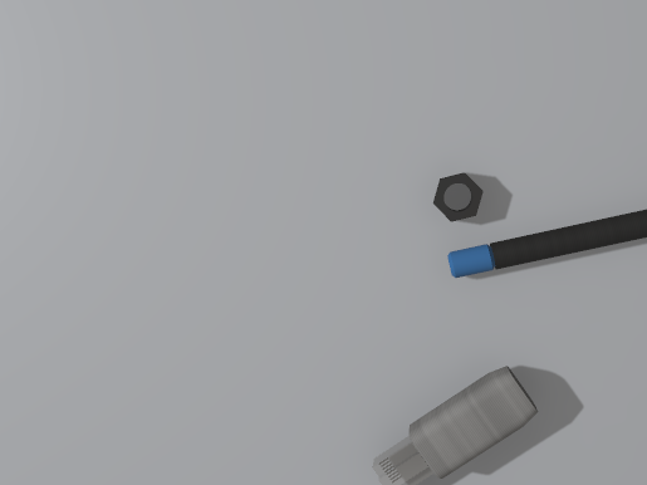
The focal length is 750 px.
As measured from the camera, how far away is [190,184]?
234mm

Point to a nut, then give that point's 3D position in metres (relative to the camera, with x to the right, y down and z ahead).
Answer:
(465, 211), at (0.041, -0.009, 0.217)

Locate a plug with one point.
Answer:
(456, 431)

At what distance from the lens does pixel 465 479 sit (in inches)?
9.19

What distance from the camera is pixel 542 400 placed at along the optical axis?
228 mm

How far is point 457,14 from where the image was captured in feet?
0.71

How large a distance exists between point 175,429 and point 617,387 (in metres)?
0.14

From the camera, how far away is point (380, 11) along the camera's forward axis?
0.724 feet

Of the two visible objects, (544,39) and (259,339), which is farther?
(259,339)

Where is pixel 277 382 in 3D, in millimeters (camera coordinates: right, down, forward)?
(-15, 44, 237)

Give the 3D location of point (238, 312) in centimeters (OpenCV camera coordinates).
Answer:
(-2.7, 2.2, 23.6)

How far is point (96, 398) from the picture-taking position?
0.25m

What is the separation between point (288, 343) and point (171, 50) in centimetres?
9.6

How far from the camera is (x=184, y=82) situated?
0.23 m

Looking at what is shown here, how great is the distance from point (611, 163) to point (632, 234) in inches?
0.86

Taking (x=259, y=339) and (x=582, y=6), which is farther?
(x=259, y=339)

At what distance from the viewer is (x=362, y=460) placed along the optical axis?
9.33 inches

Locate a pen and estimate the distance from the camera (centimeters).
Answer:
[604,231], 21.2 centimeters

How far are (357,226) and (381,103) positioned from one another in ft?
0.12
